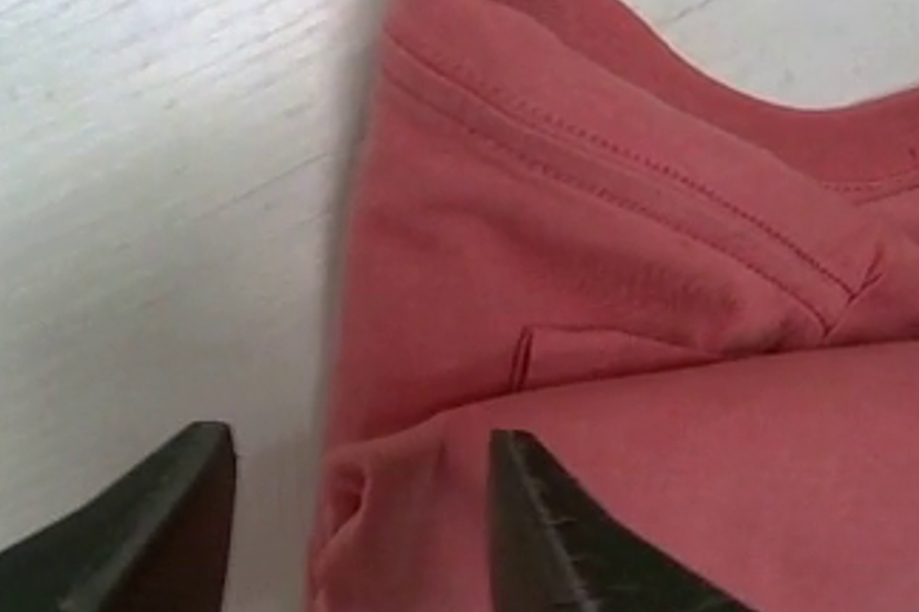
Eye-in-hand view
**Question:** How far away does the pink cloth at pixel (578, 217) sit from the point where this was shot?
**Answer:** roughly 19.8 cm

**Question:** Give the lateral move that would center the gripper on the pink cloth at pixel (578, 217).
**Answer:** right by 3.7 cm

